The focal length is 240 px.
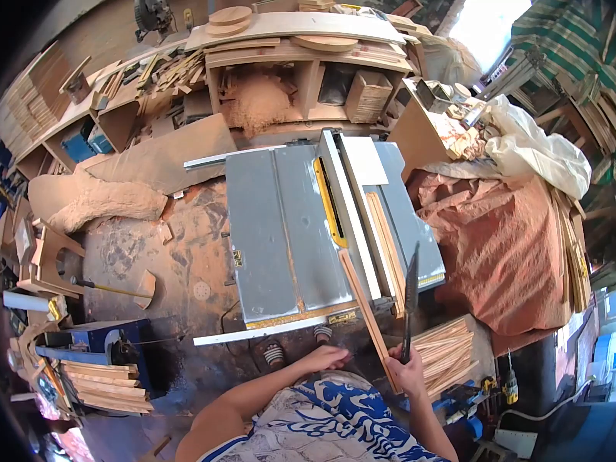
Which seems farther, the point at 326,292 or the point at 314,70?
the point at 314,70

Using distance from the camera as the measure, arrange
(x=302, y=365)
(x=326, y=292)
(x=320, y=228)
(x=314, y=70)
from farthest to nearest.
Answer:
(x=314, y=70) > (x=320, y=228) > (x=326, y=292) > (x=302, y=365)

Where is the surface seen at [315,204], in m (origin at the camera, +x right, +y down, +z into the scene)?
(0.022, -0.085, 0.748)

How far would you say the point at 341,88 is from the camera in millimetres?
1647

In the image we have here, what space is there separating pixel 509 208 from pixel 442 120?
625 mm

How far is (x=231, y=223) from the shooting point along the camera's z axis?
0.689m

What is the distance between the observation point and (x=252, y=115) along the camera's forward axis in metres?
1.394

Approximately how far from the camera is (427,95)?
1.023m

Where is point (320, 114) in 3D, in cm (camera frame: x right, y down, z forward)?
(8.4, -94.8, 176.4)

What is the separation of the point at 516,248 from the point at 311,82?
155.0cm

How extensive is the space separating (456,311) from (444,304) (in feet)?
0.353

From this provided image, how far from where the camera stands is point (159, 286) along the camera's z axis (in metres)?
1.460

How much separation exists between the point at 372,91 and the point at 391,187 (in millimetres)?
1051

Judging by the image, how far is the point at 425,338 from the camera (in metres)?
0.958

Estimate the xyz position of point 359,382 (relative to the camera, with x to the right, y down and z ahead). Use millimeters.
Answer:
(138, 431, 561)

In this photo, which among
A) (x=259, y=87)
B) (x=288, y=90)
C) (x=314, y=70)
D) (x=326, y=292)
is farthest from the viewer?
(x=288, y=90)

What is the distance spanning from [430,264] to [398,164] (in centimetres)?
40.2

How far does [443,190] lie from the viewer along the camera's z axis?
1132 mm

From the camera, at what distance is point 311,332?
1.447 meters

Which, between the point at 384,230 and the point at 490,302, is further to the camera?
the point at 490,302

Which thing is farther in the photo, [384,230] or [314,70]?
[314,70]

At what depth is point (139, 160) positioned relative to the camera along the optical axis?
1.408 m

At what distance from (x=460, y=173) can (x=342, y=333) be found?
1.227 meters
